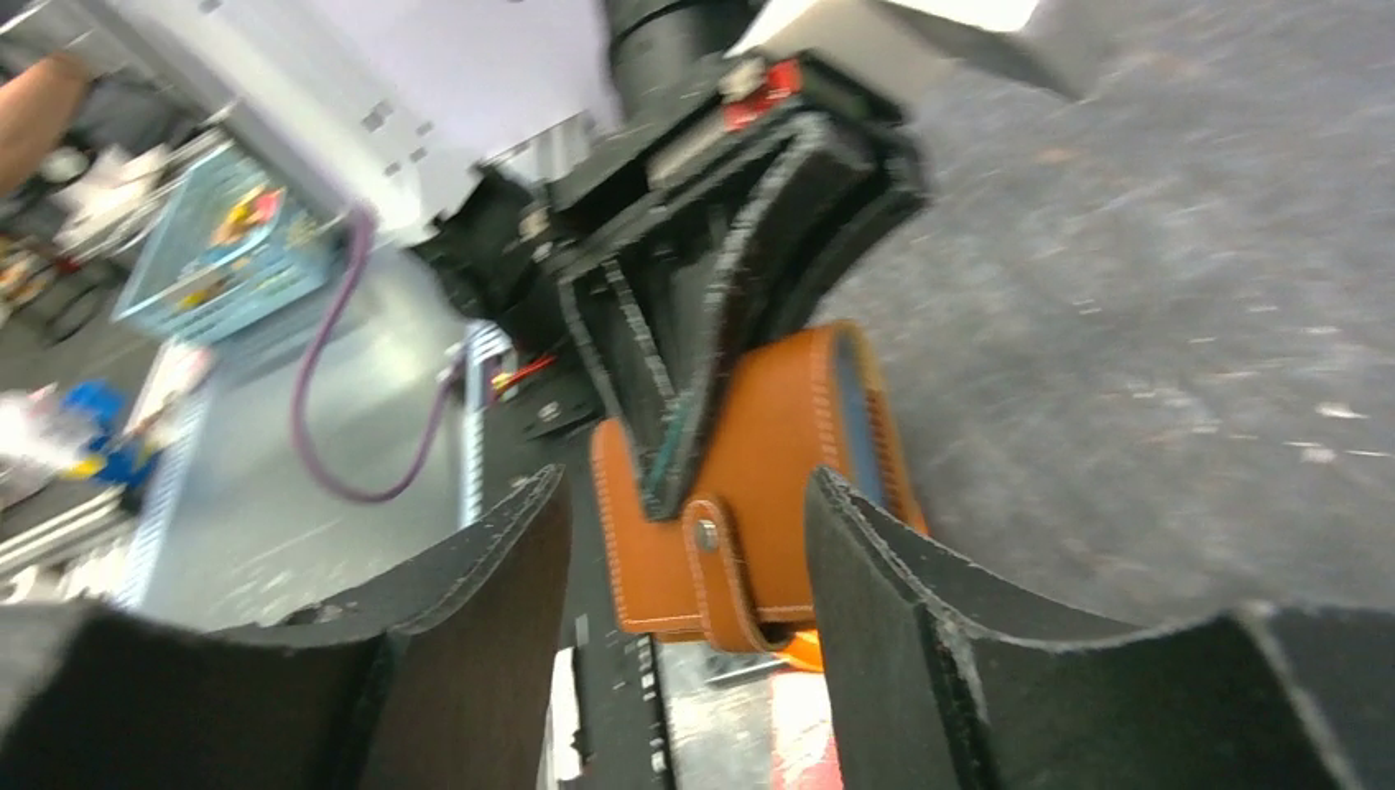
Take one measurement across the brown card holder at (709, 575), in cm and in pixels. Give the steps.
Real span ≈ 6.4 cm
Edge pixels: (723, 407), (790, 635)
Span in the image = √((790 - 723)² + (635 - 407)²) = 238 px
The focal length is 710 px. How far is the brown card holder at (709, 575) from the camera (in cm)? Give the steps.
Depth = focal length × real span / span in the image = 710 × 6.4 / 238 = 19.1 cm
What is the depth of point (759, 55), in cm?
15.9
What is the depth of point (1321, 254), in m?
0.364
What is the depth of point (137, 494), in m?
0.693
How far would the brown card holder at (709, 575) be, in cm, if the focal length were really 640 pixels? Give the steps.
Depth = focal length × real span / span in the image = 640 × 6.4 / 238 = 17.2 cm
